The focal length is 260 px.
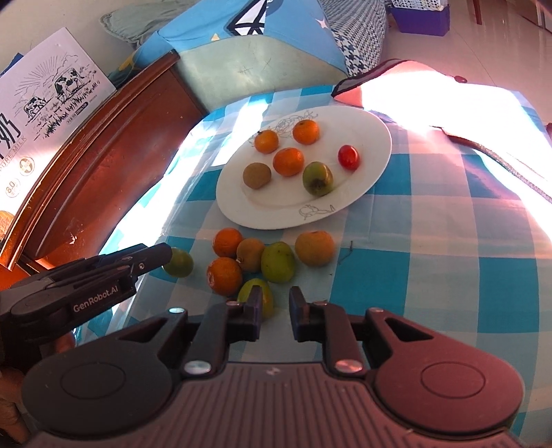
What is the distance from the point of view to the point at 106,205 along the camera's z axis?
1.162ft

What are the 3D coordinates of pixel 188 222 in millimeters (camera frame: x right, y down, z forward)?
(-106, -12, 313)

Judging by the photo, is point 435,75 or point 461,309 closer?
point 461,309

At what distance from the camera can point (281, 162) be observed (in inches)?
10.26

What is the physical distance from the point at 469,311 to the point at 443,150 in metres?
0.163

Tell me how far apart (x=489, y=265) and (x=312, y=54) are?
1.265 ft

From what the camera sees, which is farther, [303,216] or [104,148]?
[104,148]

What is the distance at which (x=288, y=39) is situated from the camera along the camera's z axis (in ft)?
1.074

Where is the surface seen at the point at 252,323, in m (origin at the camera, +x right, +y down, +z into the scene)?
(-0.008, 0.035, 0.094)

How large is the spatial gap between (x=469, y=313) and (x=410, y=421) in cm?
14.4

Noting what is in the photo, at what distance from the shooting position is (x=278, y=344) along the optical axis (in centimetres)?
18.0

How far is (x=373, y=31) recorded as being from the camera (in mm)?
654

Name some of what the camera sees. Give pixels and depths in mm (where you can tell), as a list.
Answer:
- white plate (276, 214): 237 mm
- red tomato (348, 157): 227 mm
- yellow-green fruit (267, 296)

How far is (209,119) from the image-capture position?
491mm

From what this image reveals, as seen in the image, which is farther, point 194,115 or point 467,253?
point 194,115

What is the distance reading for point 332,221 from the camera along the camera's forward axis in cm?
21.8

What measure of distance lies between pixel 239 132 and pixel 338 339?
39.4 centimetres

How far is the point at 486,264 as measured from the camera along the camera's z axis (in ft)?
0.457
